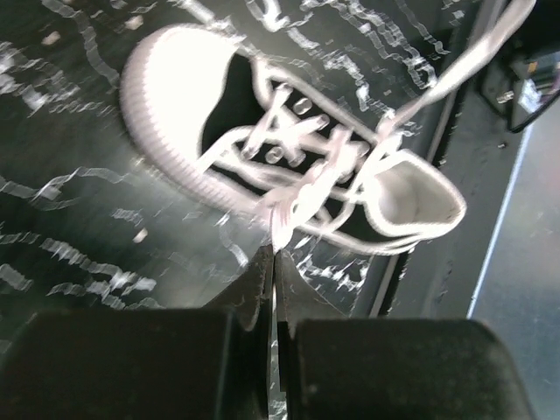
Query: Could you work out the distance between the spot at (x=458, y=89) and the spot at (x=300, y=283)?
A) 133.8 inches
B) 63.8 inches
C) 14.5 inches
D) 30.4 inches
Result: C
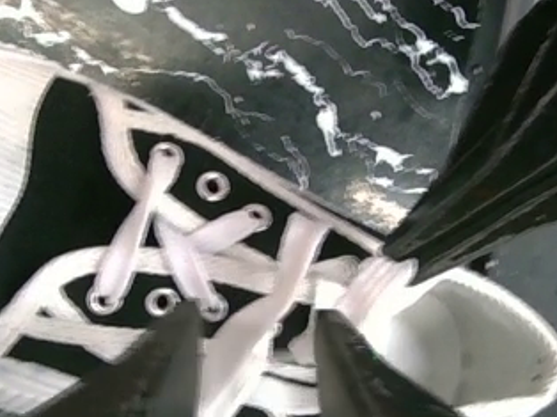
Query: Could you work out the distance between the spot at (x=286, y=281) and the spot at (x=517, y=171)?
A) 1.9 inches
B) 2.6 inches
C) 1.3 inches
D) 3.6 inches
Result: B
